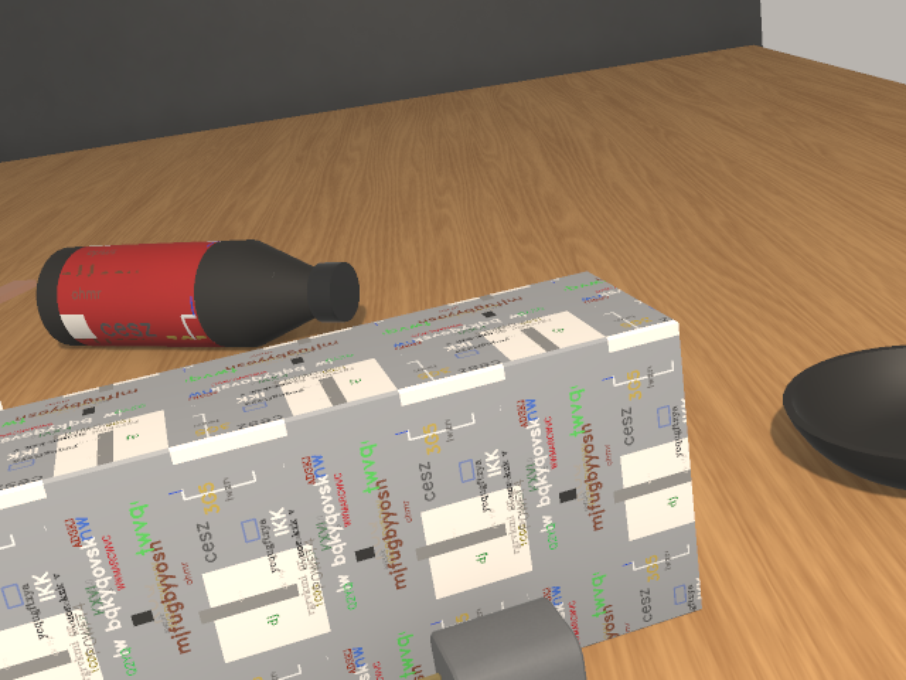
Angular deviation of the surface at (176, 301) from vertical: 12 deg
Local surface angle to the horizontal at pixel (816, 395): 56 deg
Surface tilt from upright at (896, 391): 45 deg
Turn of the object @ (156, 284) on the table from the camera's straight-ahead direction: 64 deg
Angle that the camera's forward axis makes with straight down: 70 deg
